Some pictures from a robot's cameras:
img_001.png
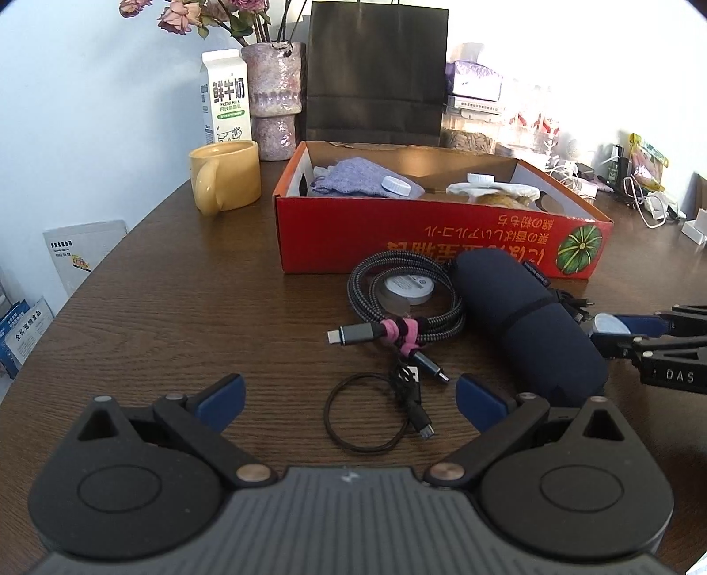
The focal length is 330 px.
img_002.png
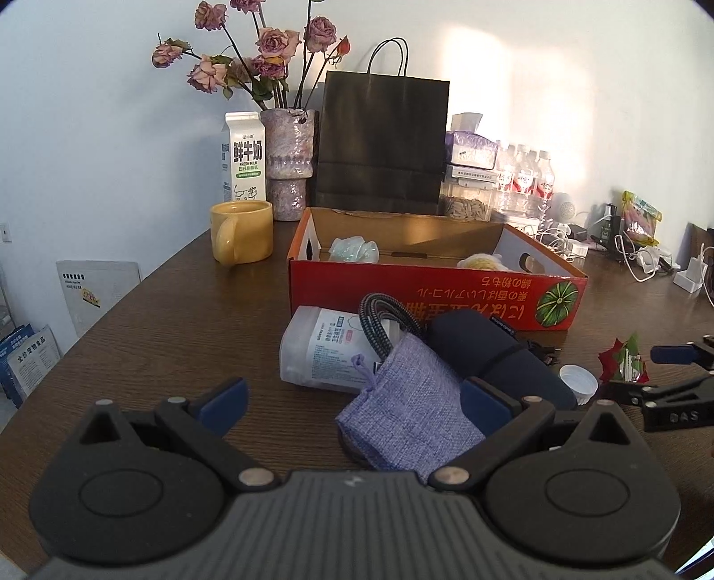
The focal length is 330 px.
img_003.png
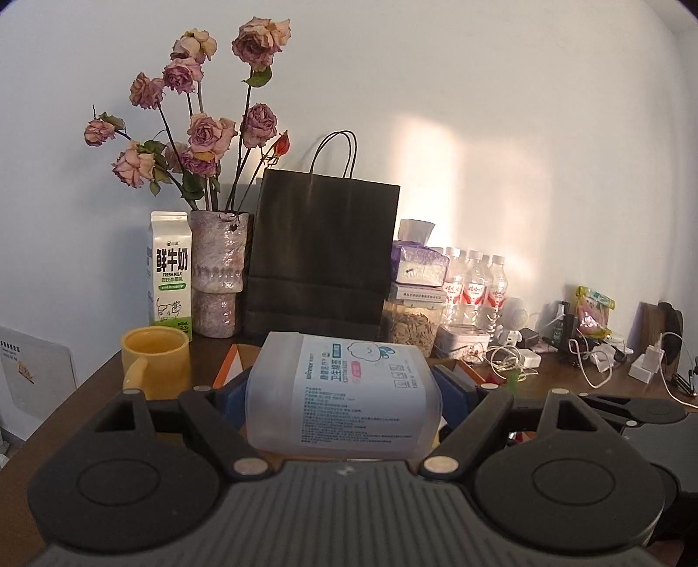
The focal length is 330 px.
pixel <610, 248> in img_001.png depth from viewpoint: 368 mm.
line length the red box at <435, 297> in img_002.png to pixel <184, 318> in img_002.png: 259 mm.
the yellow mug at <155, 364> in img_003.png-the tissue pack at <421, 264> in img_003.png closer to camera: The yellow mug.
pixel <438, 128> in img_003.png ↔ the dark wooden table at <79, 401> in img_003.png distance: 827 mm.
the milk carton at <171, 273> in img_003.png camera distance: 494 mm.
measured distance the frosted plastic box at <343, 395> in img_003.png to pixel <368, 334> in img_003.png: 494 mm.
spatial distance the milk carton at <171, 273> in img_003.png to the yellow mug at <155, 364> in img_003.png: 216 mm.
